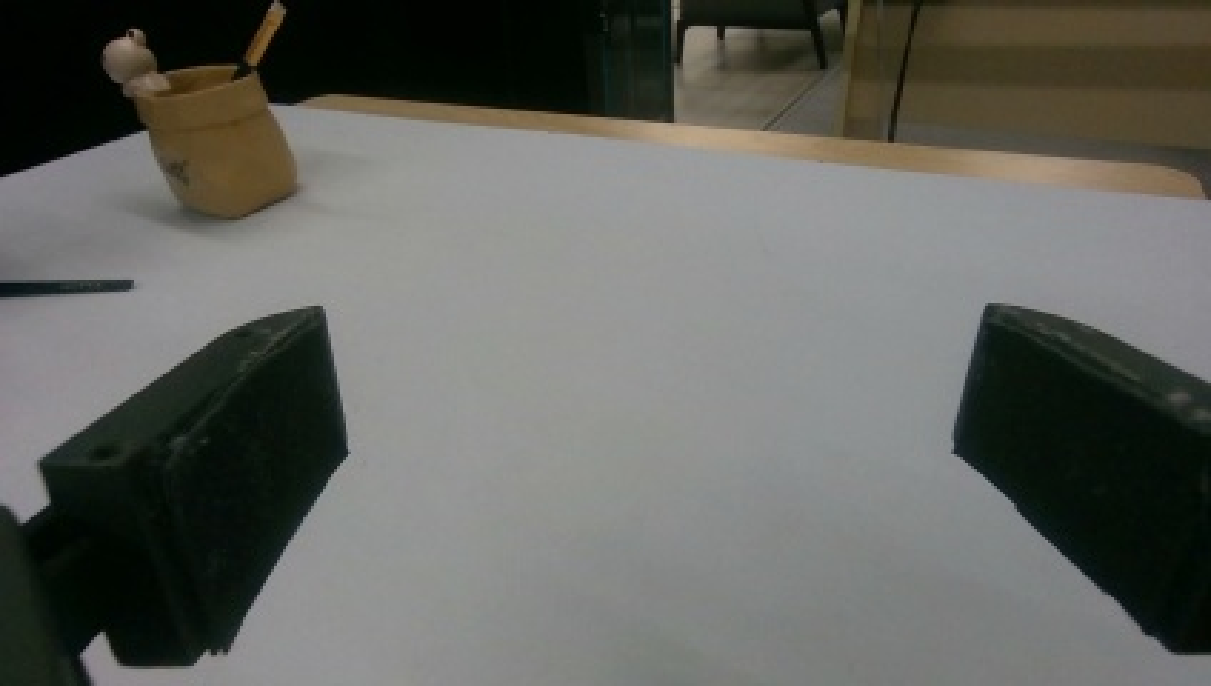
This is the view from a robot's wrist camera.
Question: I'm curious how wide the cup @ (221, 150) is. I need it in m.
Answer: Maybe 0.076 meters.

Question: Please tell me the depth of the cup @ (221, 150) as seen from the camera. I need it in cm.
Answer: I'd say 37.1 centimeters.

